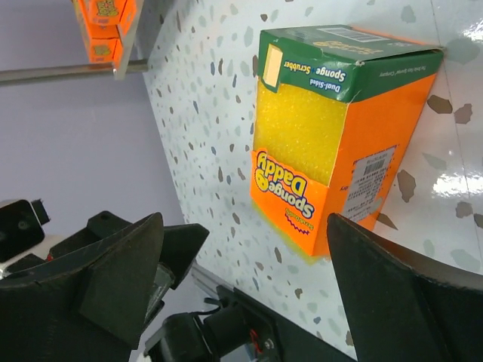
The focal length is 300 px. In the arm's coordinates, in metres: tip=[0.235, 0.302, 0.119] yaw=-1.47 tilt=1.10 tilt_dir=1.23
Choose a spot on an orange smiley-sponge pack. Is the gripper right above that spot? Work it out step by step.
Orange smiley-sponge pack: at (343, 92)
Where the gripper would land: (305, 201)
Gap right in the picture: about 0.016 m
Gap up in the picture: about 0.063 m
Picture right, in the arm's axes = (cos(yaw), sin(yaw)) = (cos(-1.47), sin(-1.47)) = (0.101, -0.995)
Picture up, in the arm's axes = (-sin(yaw), cos(yaw)) = (0.995, 0.101)
Move = gap right * picture right + gap up * picture up = 0.016 * (0.101, -0.995) + 0.063 * (0.995, 0.101) = (0.064, -0.010) m
Target = tip + move = (0.235, 0.302) + (0.064, -0.010) = (0.299, 0.292) m
Length of the move = sqrt(0.064^2 + (-0.010)^2) = 0.065 m
Lined up (within 0.02 m)? 0.065 >= 0.02, so no
